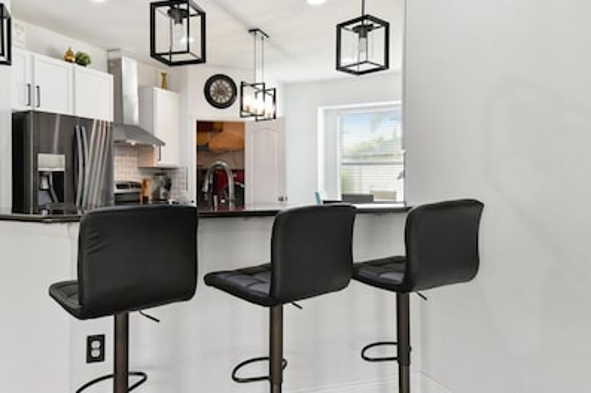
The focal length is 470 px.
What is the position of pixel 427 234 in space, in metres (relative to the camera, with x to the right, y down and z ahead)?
(0.49, 0.14, 1.87)

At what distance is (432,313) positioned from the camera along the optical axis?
8.74ft

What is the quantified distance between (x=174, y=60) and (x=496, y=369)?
2013 mm

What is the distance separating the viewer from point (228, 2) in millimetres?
4051

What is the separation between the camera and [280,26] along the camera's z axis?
4826 millimetres

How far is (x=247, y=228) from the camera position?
7.53ft

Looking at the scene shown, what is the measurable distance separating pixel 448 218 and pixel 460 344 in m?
0.86

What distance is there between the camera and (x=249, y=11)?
4.31m

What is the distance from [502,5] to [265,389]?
2.12 m

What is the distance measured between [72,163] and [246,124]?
298 cm

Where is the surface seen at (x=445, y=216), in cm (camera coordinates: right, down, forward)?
(57, 7, 193)

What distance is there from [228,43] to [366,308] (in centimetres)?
380

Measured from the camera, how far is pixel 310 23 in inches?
188

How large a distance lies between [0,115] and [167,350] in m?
2.45

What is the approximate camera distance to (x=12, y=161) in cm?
349

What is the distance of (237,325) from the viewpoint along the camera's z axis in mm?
2288

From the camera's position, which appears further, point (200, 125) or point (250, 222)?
point (200, 125)

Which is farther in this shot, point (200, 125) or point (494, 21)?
point (200, 125)

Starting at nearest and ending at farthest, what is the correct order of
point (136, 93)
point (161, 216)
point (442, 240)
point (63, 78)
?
point (161, 216) < point (442, 240) < point (63, 78) < point (136, 93)

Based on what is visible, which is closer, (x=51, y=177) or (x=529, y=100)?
(x=529, y=100)

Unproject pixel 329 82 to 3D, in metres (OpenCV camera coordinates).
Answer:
(0.52, -1.86, 7.63)

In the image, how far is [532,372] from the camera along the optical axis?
210 cm

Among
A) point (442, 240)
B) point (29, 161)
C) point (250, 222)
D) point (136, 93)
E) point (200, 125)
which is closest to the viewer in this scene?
point (442, 240)
